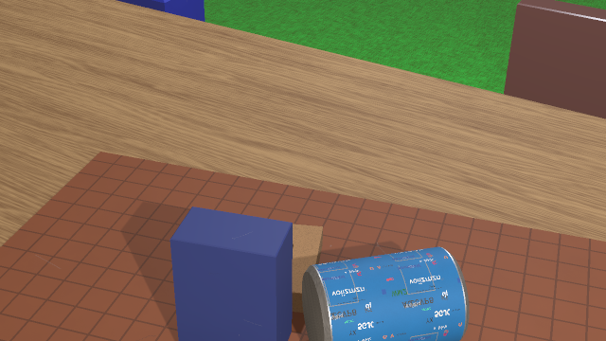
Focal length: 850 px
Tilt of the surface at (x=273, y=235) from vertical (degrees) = 90°
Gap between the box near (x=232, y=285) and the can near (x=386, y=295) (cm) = 0.9 centimeters
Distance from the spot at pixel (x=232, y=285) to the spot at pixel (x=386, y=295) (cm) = 11.0 centimeters
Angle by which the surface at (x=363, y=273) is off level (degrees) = 6°
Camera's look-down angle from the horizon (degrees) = 31°
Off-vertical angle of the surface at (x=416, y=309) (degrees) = 31°
